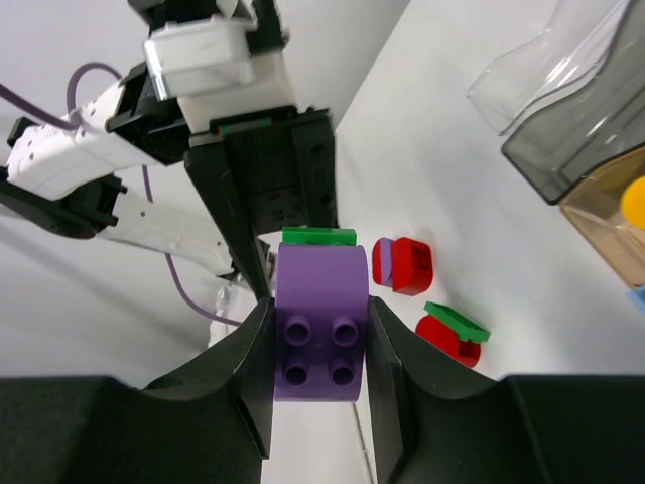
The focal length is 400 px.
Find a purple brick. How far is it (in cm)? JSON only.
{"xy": [317, 327], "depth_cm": 13.4}
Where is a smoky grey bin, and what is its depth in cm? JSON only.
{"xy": [585, 151], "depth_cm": 33.6}
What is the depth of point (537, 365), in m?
0.326
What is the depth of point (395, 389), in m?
0.081
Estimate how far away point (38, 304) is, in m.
1.119
